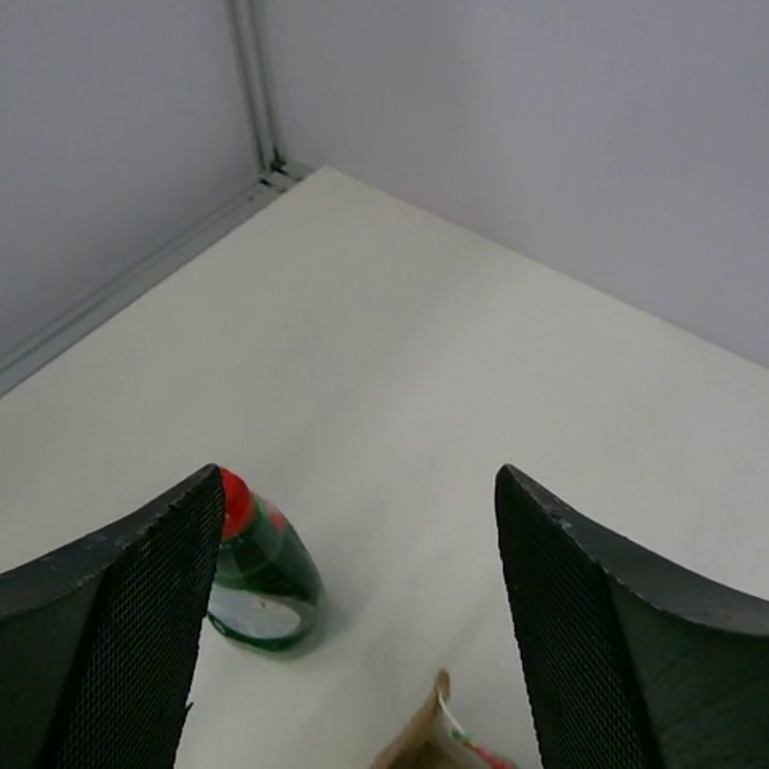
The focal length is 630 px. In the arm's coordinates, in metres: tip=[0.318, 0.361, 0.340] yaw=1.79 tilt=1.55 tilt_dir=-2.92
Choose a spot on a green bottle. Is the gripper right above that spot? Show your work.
Green bottle: pixel (268, 585)
Where the gripper would land: (378, 736)
Offset right in the image ≈ -0.055 m
Offset up in the image ≈ 0.048 m
Image right, in the arm's axes = (cos(yaw), sin(yaw)) = (cos(1.79), sin(1.79)) = (-0.217, 0.976)
Image up, in the arm's axes = (-sin(yaw), cos(yaw)) = (-0.976, -0.217)
Move = offset right · image right + offset up · image up = -0.055 · (-0.217, 0.976) + 0.048 · (-0.976, -0.217) = (-0.035, -0.064) m
New position = tip + move = (0.318, 0.361) + (-0.035, -0.064) = (0.283, 0.297) m
Distance to move = √((-0.035)² + (-0.064)²) = 0.073 m
Lined up (within 0.02 m)? 0.073 ≥ 0.02, so no
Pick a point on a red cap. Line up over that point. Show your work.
Red cap: pixel (239, 511)
Where the gripper would land: (378, 736)
Offset right in the image ≈ -0.061 m
Offset up in the image ≈ 0.062 m
Image right, in the arm's axes = (cos(yaw), sin(yaw)) = (cos(1.79), sin(1.79)) = (-0.217, 0.976)
Image up, in the arm's axes = (-sin(yaw), cos(yaw)) = (-0.976, -0.217)
Move = offset right · image right + offset up · image up = -0.061 · (-0.217, 0.976) + 0.062 · (-0.976, -0.217) = (-0.047, -0.073) m
New position = tip + move = (0.318, 0.361) + (-0.047, -0.073) = (0.271, 0.288) m
Distance to move = √((-0.047)² + (-0.073)²) = 0.087 m
Lined up before moving (within 0.02 m)? 0.087 ≥ 0.02, so no
